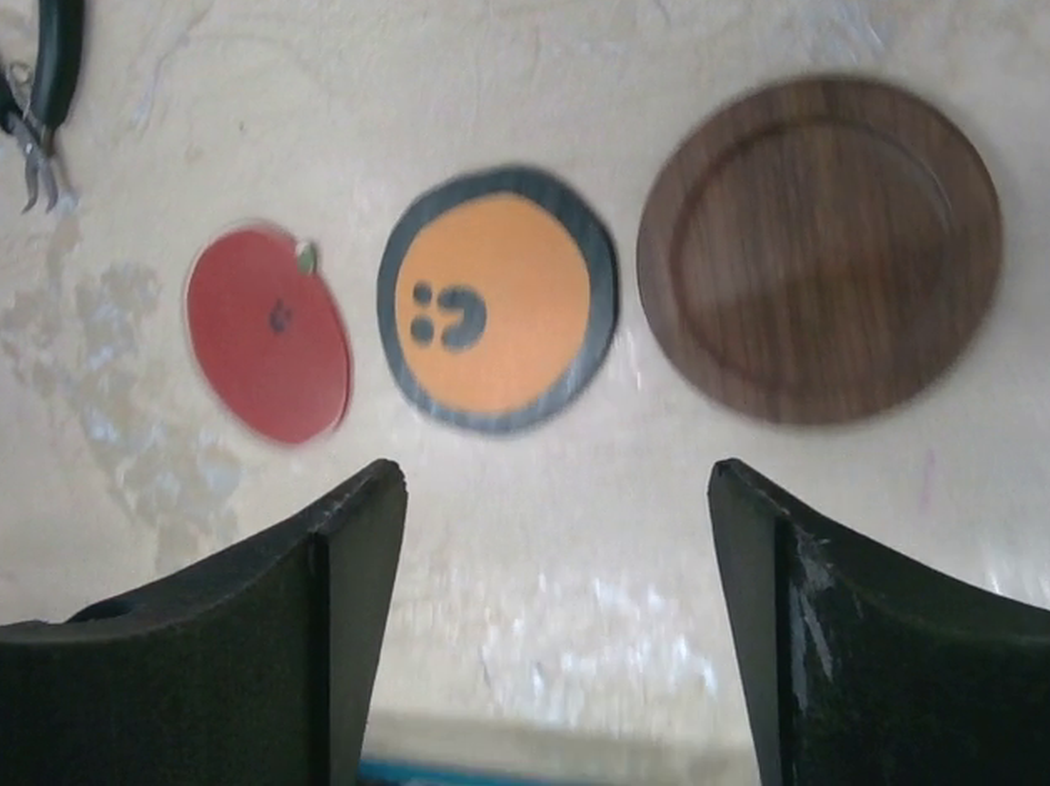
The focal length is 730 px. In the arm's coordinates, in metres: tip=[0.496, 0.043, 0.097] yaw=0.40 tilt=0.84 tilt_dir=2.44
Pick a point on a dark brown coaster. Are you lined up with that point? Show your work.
Dark brown coaster: at (823, 226)
Going straight down, the gripper lands at: (672, 410)
Gap right in the image ≈ 0.041 m
Gap up in the image ≈ 0.052 m
Image right, in the arm's axes = (cos(yaw), sin(yaw)) = (cos(0.40), sin(0.40)) = (0.921, 0.389)
Image up, in the arm's axes = (-sin(yaw), cos(yaw)) = (-0.389, 0.921)
Move = gap right × image right + gap up × image up = 0.041 × (0.921, 0.389) + 0.052 × (-0.389, 0.921) = (0.018, 0.064) m
Goal = tip + move = (0.496, 0.043) + (0.018, 0.064) = (0.514, 0.107) m
Distance to move = √(0.018² + 0.064²) = 0.066 m
Lined up (within 0.02 m)? 0.066 ≥ 0.02, so no
